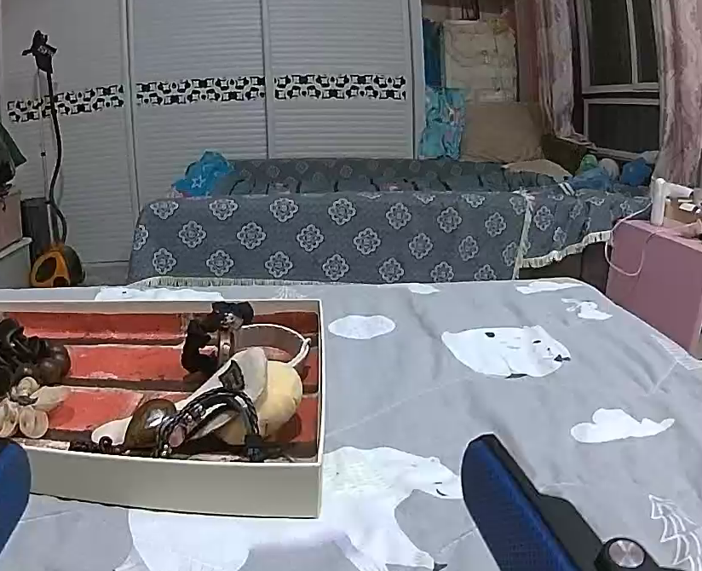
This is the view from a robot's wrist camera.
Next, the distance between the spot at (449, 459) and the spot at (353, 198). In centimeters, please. 136.5 cm
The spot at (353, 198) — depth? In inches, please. 63.1 in
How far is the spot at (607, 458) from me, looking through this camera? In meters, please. 0.280 m
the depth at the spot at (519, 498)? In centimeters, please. 8.7 cm
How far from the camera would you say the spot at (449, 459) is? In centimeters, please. 28.8 cm
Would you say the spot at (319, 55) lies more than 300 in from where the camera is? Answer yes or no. no
